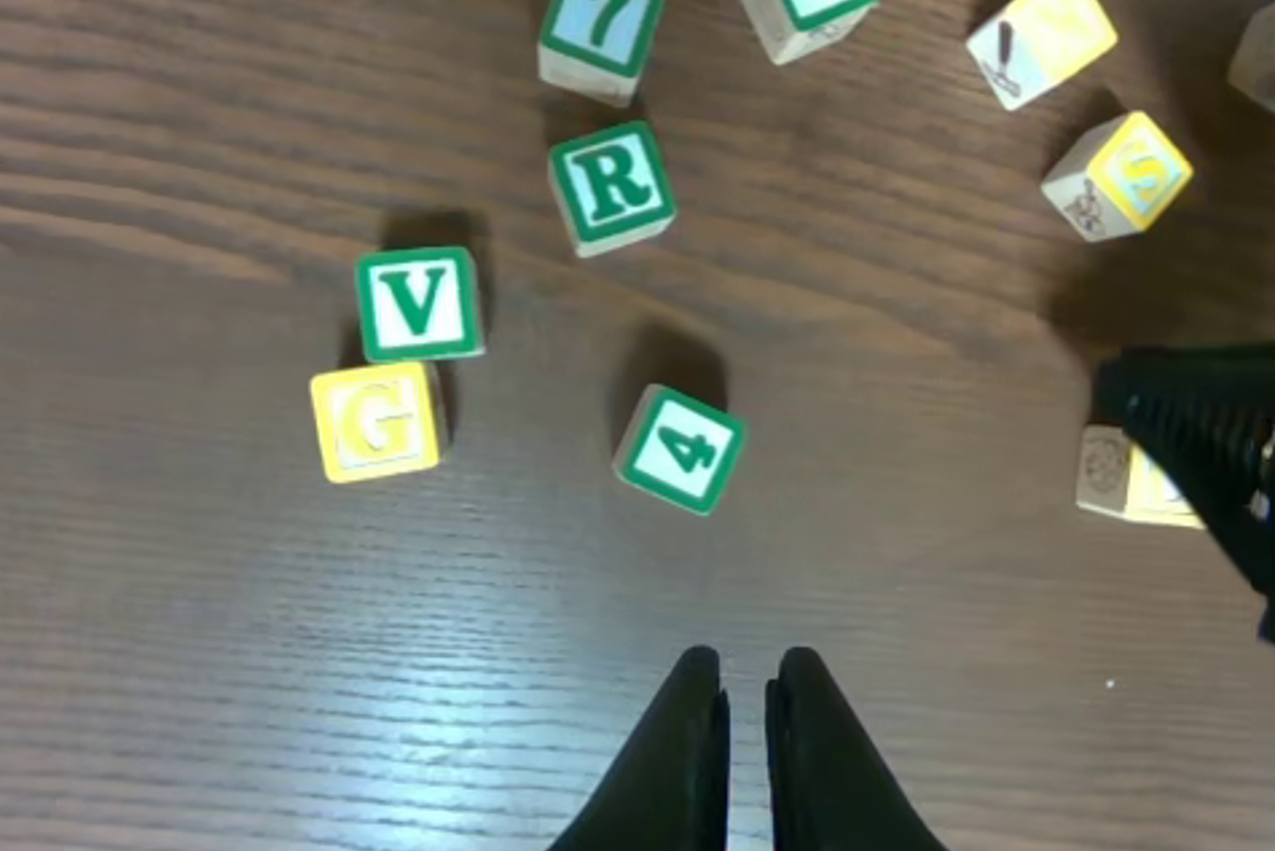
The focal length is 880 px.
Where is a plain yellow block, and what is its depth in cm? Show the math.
Location: (374, 404)
Opposite edges: (317, 430), (433, 412)
Size in the image = √((433 - 317)² + (430 - 412)²) = 117 px
True size ≈ 3.1 cm
Distance = focal length · true size / size in the image = 880 · 3.1 / 117 = 23.3 cm
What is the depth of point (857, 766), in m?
0.066
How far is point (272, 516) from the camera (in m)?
0.263
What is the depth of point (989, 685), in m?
0.315
